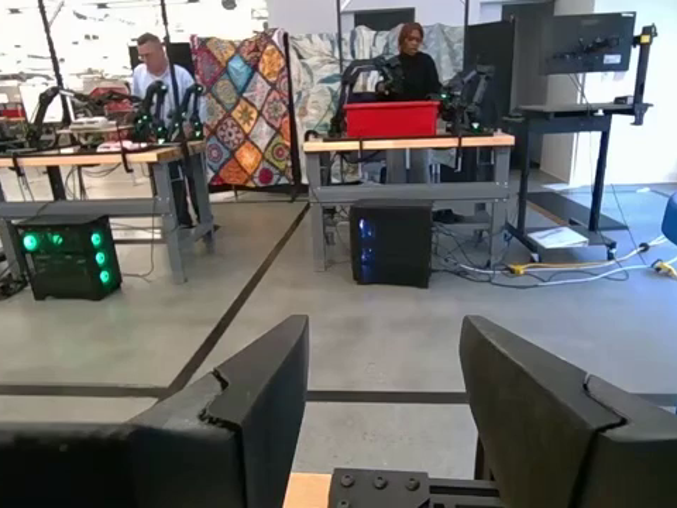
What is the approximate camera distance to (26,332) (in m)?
2.473

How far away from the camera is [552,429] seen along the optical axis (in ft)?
0.222

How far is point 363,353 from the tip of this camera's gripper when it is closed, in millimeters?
2056

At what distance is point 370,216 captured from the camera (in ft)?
8.942

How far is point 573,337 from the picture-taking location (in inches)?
84.29

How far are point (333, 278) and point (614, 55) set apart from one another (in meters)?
2.176

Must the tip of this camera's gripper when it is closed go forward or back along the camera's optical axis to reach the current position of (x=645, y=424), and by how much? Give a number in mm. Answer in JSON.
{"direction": "back", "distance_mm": 51}

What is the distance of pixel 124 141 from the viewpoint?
2.821 metres

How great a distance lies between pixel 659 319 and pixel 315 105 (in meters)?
3.926

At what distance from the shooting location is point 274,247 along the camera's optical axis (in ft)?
11.916

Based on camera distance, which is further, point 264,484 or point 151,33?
point 151,33

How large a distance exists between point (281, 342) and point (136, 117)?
10.792 feet

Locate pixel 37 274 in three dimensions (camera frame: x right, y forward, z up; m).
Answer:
(-1.873, 2.841, -0.128)

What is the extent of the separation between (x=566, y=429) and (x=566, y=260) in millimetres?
3274

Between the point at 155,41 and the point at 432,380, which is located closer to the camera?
the point at 432,380

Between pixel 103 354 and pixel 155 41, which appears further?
pixel 155 41

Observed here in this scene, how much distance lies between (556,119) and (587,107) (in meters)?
0.186

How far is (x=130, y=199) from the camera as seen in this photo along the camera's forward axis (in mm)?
2872

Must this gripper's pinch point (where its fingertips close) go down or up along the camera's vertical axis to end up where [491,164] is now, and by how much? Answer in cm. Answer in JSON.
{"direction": "up", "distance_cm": 59.6}

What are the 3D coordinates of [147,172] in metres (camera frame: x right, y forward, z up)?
(-1.200, 2.881, 0.509)

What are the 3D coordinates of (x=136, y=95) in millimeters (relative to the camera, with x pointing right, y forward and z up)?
(-1456, 3296, 1142)

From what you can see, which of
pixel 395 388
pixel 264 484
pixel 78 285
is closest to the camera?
pixel 264 484

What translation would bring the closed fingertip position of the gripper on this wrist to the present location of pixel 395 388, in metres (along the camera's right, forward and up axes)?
(0.221, 1.735, -0.528)

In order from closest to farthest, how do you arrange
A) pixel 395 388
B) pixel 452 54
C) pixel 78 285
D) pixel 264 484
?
pixel 264 484
pixel 395 388
pixel 78 285
pixel 452 54

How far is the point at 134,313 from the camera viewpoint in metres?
2.630

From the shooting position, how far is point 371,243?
2771mm

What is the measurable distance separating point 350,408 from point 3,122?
2.972m
